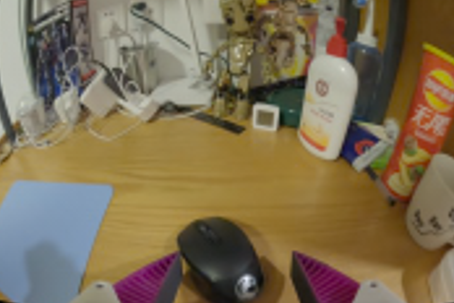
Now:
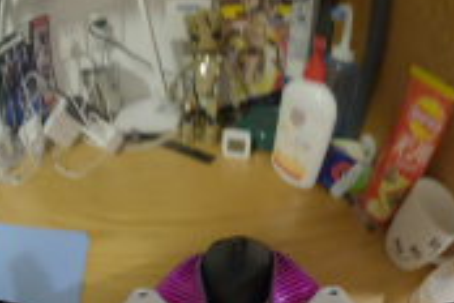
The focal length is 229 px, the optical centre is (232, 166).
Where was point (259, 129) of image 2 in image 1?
[288, 107]
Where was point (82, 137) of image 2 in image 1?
[117, 108]
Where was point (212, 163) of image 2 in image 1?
[242, 133]
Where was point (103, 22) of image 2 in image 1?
[142, 5]
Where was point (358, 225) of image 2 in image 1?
[380, 198]
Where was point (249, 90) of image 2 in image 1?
[280, 73]
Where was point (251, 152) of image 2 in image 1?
[279, 126]
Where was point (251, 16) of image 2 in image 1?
[282, 4]
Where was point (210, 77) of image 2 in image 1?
[243, 56]
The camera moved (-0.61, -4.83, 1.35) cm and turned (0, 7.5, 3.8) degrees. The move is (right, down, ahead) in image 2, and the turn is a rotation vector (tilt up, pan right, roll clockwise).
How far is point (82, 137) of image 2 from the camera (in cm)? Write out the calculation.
Match in image 1: (117, 108)
Lens distortion: too large to triangulate
Estimated depth ~ 40.7 cm
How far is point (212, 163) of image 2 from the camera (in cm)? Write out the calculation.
Match in image 1: (242, 133)
Lens distortion: small
Without the rotation = (242, 133) rotated by (0, -7.5, -3.8) degrees = (210, 133)
Disparity in y = 133 - 163 = -30 px
Pixels from centre = 133 - 166 = -33 px
Depth = (focal length * move down - pixels from centre * move ahead) / disparity = (229 * (-4.83) - (-33) * 1.35) / (-30) = (-1106.07 - (-44.55)) / (-30) = -1061.52 / (-30) = 35.4 cm
